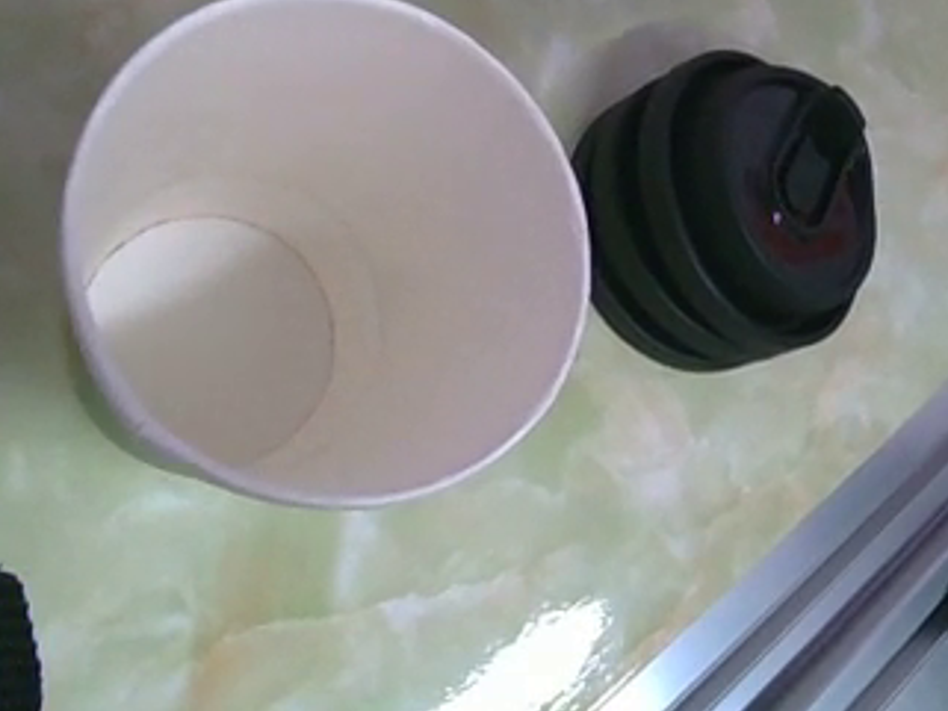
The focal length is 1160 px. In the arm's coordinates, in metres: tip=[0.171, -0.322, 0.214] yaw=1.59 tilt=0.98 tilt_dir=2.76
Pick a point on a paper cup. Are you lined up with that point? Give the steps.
Paper cup: pixel (326, 249)
Going straight down, the gripper lands at: (143, 603)
Offset right in the image ≈ 0.030 m
Offset up in the image ≈ 0.084 m
Image right, in the arm's axes = (cos(yaw), sin(yaw)) = (cos(1.59), sin(1.59)) = (-0.019, 1.000)
Image up, in the arm's axes = (-sin(yaw), cos(yaw)) = (-1.000, -0.019)
Move = offset right · image right + offset up · image up = 0.030 · (-0.019, 1.000) + 0.084 · (-1.000, -0.019) = (-0.085, 0.028) m
Goal = tip + move = (0.171, -0.322) + (-0.085, 0.028) = (0.086, -0.294) m
Length of the move = √((-0.085)² + 0.028²) = 0.089 m
Lined up (within 0.02 m)? 0.089 ≥ 0.02, so no
